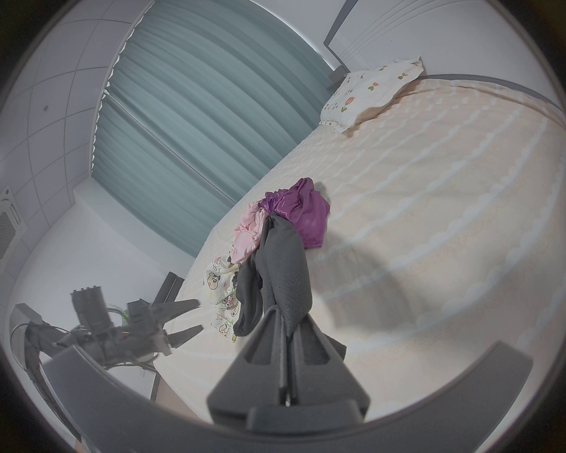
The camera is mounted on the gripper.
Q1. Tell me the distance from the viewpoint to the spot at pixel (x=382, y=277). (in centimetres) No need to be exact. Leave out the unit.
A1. 17

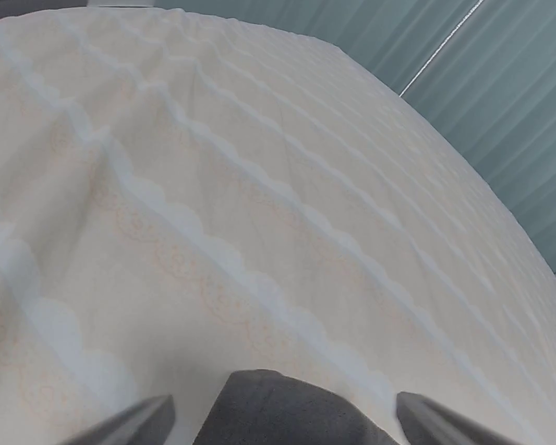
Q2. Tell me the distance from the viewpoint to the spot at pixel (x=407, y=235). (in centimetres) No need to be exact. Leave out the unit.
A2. 25

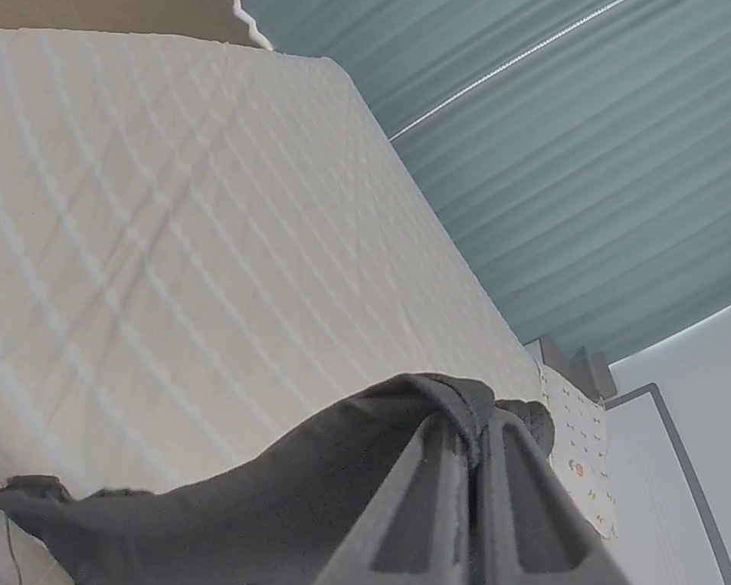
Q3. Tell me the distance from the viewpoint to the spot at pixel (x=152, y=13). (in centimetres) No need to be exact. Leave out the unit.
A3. 125

